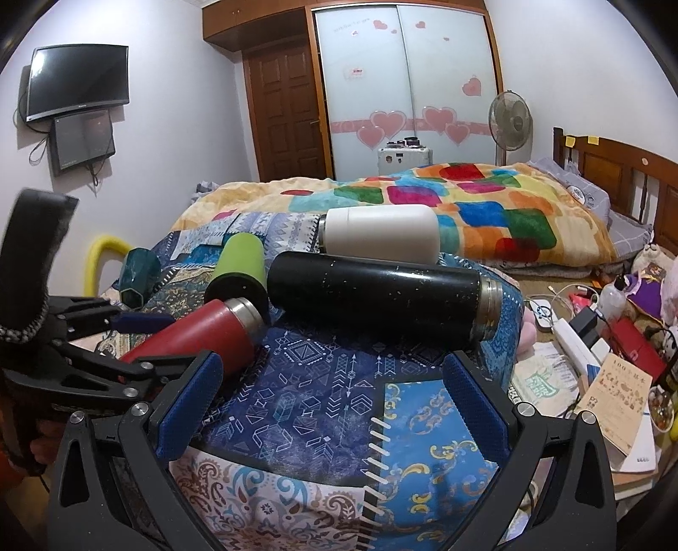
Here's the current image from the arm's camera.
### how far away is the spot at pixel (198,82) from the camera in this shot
158.7 cm

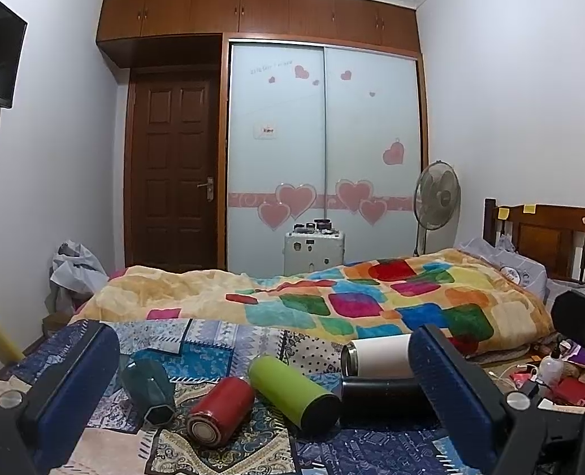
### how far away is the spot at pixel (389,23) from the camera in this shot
234.7 cm

